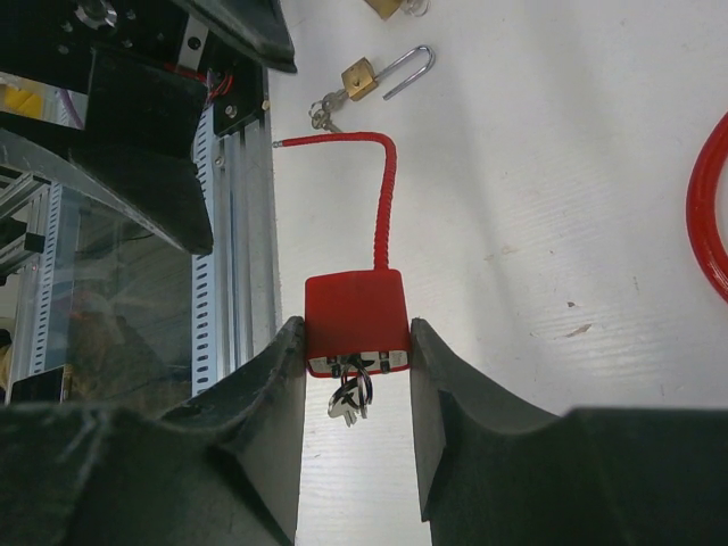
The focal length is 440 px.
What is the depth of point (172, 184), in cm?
20.9
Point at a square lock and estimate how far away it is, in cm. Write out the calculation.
Pixel: (360, 79)
Edges: (346, 90), (373, 69)
Span in the image = sqrt((373 - 346)^2 + (90 - 69)^2) = 34 px
True span ≈ 2.9 cm
Depth = focal length * true span / span in the image = 440 * 2.9 / 34 = 37.5 cm
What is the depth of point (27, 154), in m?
0.19
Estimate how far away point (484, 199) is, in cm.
31.1
